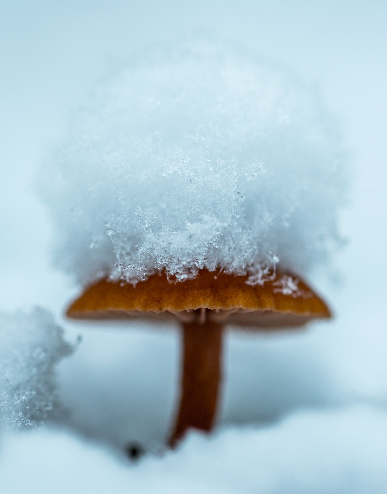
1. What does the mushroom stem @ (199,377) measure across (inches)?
about 0.2 in
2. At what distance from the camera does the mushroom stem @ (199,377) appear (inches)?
about 2.4 in
